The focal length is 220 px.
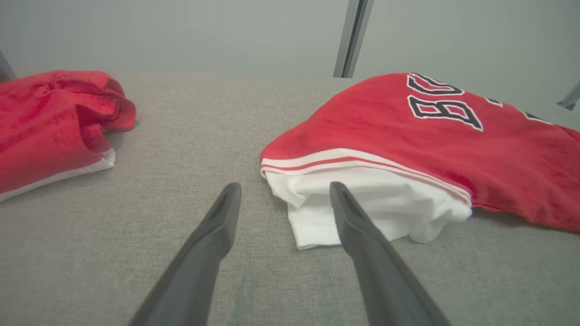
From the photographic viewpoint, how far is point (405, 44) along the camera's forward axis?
0.678m

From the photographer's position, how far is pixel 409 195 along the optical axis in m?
0.144

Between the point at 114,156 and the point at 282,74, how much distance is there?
590 millimetres

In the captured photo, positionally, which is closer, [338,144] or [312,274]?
[312,274]

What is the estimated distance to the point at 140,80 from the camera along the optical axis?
33.8 cm

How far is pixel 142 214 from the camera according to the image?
16.3cm

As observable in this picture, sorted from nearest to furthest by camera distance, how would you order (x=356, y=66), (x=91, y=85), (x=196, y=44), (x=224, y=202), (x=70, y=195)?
(x=224, y=202) → (x=70, y=195) → (x=91, y=85) → (x=196, y=44) → (x=356, y=66)

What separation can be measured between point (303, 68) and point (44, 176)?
2.178 ft

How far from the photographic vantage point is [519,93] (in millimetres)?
821

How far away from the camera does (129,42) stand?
0.582m

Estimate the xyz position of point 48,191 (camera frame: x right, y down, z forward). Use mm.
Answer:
(-194, 14, 169)

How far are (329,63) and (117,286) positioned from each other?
28.79 inches

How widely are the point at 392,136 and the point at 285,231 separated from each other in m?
0.118

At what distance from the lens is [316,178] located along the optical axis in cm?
16.6

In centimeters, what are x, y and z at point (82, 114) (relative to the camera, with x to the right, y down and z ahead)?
(-16.5, -4.7, 17.0)

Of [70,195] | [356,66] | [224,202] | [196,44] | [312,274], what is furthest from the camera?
[356,66]

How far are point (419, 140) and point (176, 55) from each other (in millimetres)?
685

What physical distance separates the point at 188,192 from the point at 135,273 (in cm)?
6.5

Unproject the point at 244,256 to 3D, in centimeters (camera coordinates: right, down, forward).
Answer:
(-3.1, 5.6, 14.9)

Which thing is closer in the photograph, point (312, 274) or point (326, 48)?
point (312, 274)

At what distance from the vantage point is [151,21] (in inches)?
21.99

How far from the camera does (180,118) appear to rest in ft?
0.824
